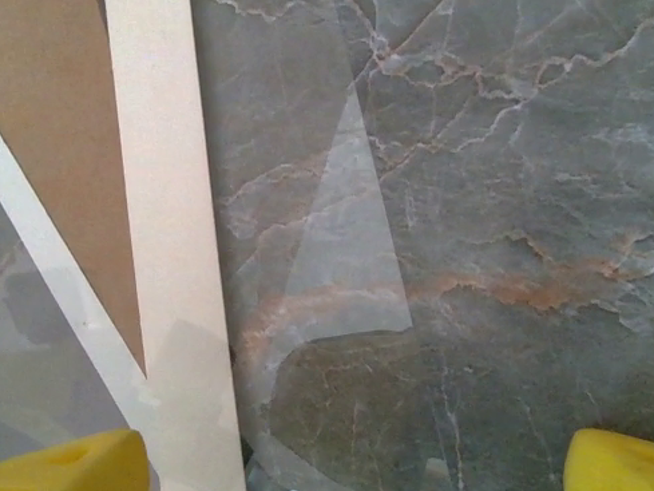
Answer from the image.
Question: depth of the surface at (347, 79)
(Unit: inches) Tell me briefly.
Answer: It's 4in away.

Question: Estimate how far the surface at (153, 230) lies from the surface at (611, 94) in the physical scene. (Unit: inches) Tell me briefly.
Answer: Just about 4in.

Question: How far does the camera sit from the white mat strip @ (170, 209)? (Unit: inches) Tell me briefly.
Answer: About 5in from the camera.

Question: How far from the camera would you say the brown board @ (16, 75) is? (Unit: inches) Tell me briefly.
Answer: Close to 6in.

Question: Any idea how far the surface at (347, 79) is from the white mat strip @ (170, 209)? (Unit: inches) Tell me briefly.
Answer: Just about 2in.

